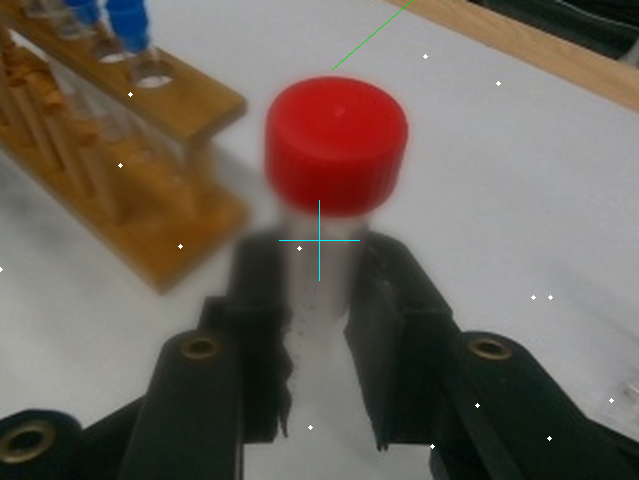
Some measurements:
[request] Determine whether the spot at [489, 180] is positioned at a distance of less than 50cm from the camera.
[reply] Yes.
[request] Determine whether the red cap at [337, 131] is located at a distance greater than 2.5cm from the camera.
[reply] Yes.
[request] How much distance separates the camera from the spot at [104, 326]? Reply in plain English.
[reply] From where the picture was taken, the spot at [104, 326] is about 22.9cm away.
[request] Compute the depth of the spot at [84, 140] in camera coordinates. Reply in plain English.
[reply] The spot at [84, 140] appears at a camera distance of 21.0cm.
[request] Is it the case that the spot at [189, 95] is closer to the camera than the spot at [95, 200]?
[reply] Yes.
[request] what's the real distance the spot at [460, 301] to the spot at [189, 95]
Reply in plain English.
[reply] Measured point to point, the spot at [460, 301] and the spot at [189, 95] are 16.8cm apart.
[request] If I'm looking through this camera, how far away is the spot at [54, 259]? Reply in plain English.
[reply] Seen from the camera, the spot at [54, 259] lies at a depth of 25.1cm.
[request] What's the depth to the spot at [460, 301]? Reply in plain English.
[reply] The range from the camera to the spot at [460, 301] is 25.9cm.
